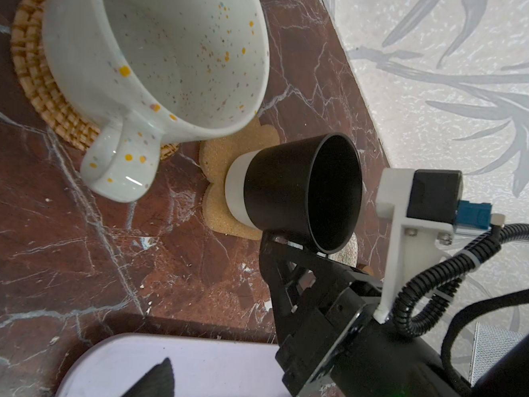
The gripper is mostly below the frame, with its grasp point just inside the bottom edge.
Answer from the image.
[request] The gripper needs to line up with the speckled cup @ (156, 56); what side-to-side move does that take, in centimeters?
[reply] Left by 9.2 centimeters.
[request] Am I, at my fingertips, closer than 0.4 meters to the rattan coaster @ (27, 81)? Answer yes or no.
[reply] Yes.
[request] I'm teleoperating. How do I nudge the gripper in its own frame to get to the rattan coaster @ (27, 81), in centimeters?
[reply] Left by 14.3 centimeters / up by 8.7 centimeters / forward by 10.7 centimeters.
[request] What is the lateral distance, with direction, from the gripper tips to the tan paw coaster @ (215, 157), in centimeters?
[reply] Left by 6.5 centimeters.
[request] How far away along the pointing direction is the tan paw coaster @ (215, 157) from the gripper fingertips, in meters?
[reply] 0.186 meters.
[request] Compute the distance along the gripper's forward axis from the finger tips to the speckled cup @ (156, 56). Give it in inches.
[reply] 6.4 inches.
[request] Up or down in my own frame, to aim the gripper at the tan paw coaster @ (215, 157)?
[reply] Up.
